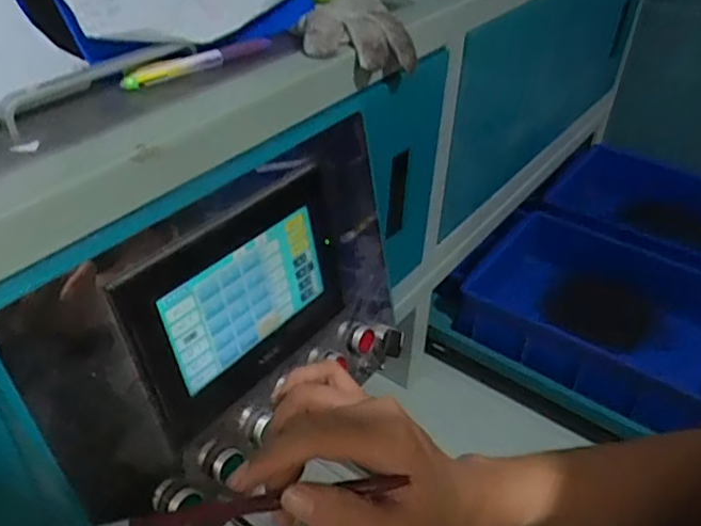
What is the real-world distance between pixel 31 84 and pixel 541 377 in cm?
73.7

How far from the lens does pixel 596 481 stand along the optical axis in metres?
0.38

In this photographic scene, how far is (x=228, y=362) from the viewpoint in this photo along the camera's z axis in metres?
0.49

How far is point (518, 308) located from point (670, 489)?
670 mm

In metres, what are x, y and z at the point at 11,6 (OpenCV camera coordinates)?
(-0.266, -0.200, 0.496)

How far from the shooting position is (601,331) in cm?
104.6

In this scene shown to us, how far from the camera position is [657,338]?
1.04 meters

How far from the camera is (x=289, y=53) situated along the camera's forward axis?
21.43 inches

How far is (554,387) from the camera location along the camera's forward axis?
90.4 cm

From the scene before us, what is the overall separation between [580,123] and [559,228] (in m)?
0.28

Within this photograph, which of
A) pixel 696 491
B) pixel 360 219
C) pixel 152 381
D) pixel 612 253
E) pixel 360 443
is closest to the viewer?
pixel 360 443

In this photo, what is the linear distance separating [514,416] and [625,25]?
860 mm

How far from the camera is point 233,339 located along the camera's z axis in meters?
0.49

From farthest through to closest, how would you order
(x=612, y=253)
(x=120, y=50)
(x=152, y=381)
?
(x=612, y=253), (x=120, y=50), (x=152, y=381)

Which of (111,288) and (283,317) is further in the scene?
(283,317)

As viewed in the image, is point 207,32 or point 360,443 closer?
point 360,443

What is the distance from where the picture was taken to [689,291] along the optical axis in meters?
1.01

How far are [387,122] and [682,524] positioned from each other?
0.41 meters

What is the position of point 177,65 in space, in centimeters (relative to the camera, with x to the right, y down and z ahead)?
(-13.8, -15.7, 50.6)

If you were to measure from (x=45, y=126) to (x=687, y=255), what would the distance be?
0.98m

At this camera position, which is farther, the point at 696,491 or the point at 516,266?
the point at 516,266

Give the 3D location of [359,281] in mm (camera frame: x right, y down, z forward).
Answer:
(8, 17, 605)

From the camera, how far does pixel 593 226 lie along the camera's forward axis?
1052 millimetres
